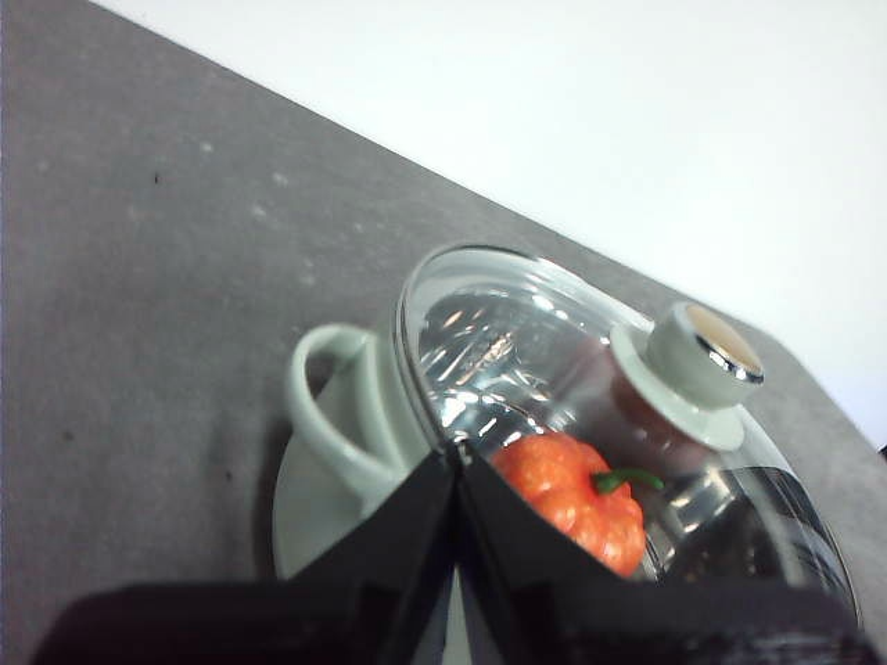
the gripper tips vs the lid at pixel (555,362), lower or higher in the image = lower
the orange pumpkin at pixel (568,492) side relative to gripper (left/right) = right
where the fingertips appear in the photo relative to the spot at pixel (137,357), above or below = below
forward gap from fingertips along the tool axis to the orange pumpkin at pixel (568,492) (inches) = 4.9
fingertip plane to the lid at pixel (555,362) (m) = 0.237
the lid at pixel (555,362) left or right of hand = right
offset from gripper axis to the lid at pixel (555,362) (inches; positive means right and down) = 2.4, 3.1
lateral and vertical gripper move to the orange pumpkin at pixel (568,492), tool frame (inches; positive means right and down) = 2.0, 3.7
